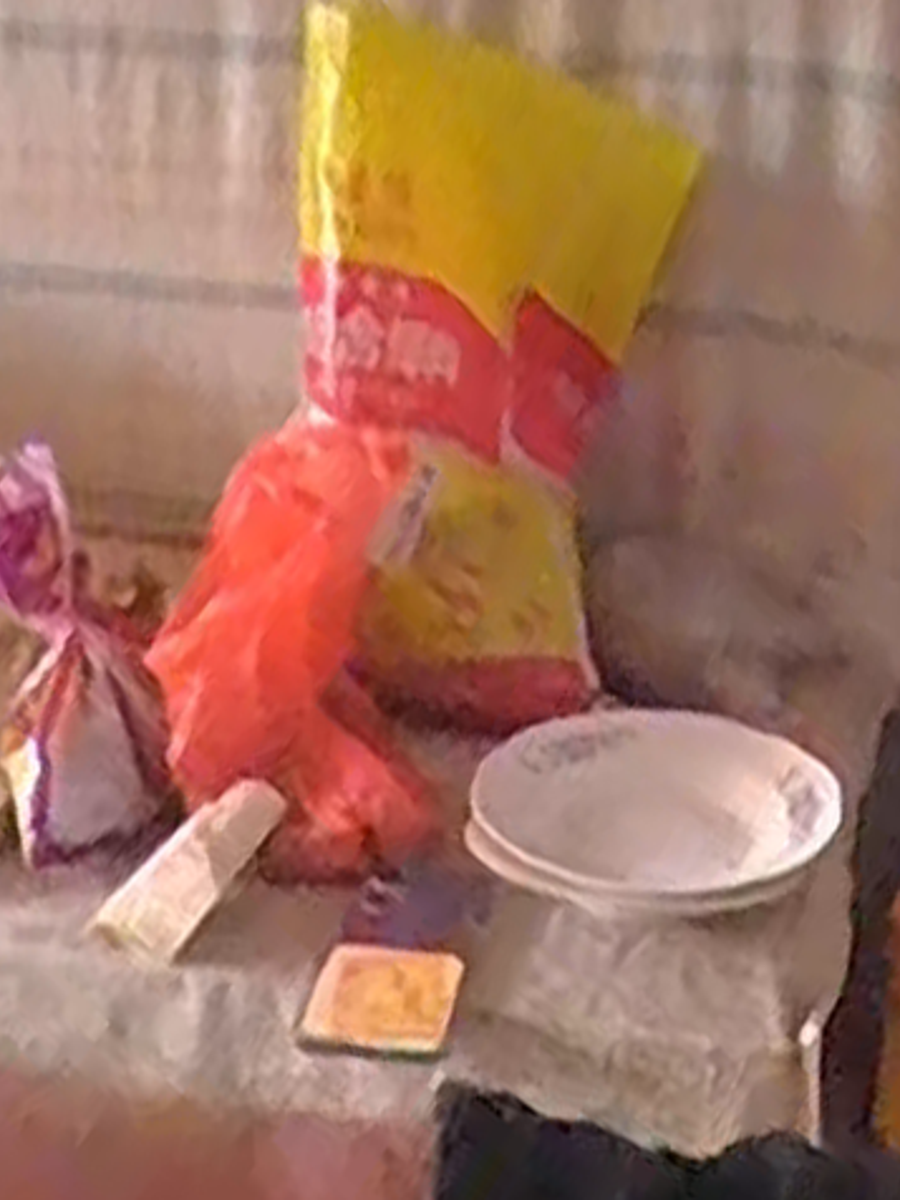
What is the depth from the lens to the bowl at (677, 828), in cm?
118.3
